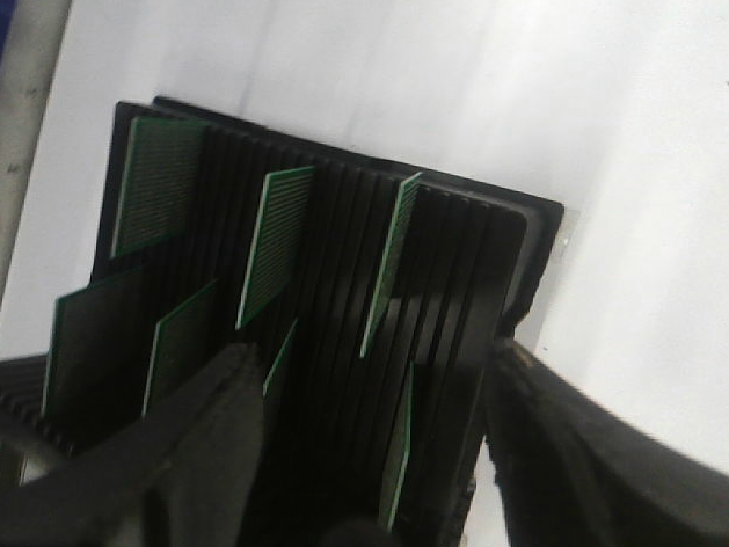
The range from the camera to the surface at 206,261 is 316 mm.
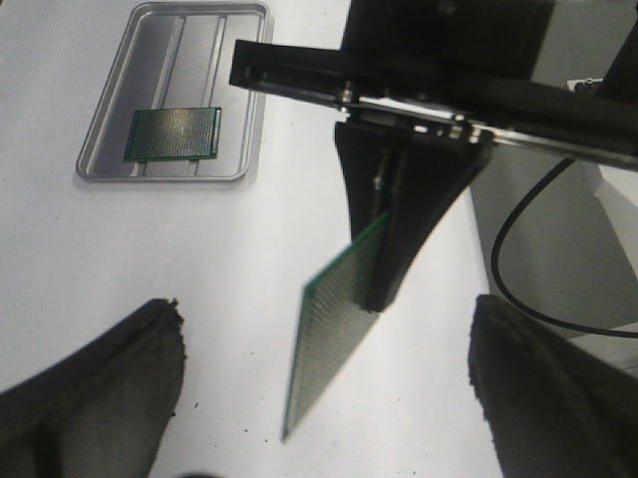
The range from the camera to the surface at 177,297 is 358 mm.
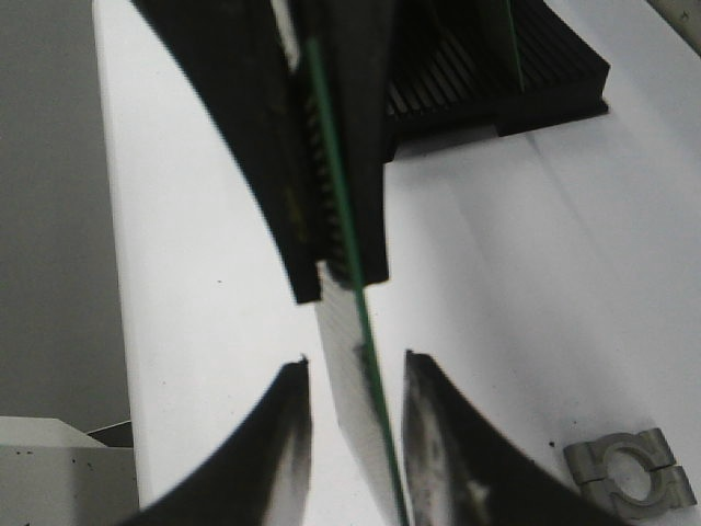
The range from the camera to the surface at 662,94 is 437 mm.
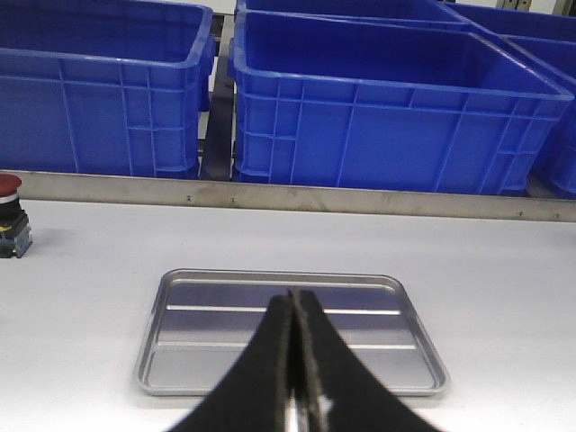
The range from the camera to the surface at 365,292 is 442 mm.
